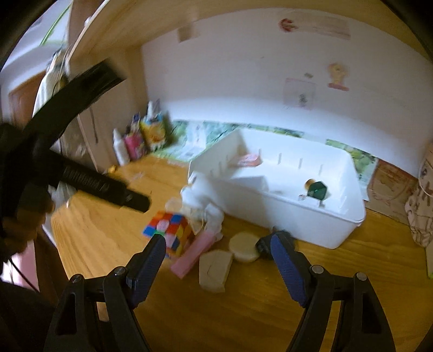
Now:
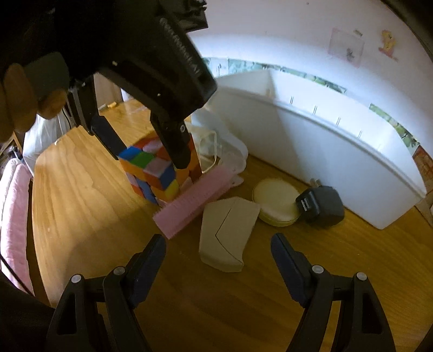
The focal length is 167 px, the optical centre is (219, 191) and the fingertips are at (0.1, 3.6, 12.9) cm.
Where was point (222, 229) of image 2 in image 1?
[211, 269]
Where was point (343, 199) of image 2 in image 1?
[296, 235]
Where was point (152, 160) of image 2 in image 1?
[165, 236]
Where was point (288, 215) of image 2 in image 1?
[251, 255]
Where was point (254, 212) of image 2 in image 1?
[229, 257]
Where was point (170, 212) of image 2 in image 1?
[179, 263]
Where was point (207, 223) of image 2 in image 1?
[202, 267]
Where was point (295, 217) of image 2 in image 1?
[256, 255]
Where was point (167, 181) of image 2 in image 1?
[176, 246]
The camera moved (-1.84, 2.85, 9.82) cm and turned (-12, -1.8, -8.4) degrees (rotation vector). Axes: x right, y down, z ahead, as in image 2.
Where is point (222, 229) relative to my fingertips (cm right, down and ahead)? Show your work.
Same point in image 1: (211, 269)
Lens distortion: too large to triangulate
Depth ≈ 12.0 cm
Right of the camera = (x - centre x) · depth / focal length = (222 - 219) · 12.0 / 167 = 0.2 cm
Down from the camera = (y - centre y) · depth / focal length = (229 - 191) · 12.0 / 167 = 2.7 cm
Offset = (right, down, depth) - fingertips = (0.2, 2.7, 12.0) - (0.1, 3.6, 12.9) = (0.1, -0.9, -0.9) cm
Between the fingers? maybe
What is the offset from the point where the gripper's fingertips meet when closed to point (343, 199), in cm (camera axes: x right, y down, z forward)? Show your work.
Same point in image 1: (296, 235)
Lens distortion: too large to triangulate
Depth ≈ 15.5 cm
Right of the camera ≈ 14.4 cm
Down from the camera ≈ 1.0 cm
Offset = (right, down, depth) - fingertips = (14.4, 1.0, 15.5) - (0.1, 3.6, 12.9) = (14.3, -2.6, 2.6) cm
Between the fingers? no
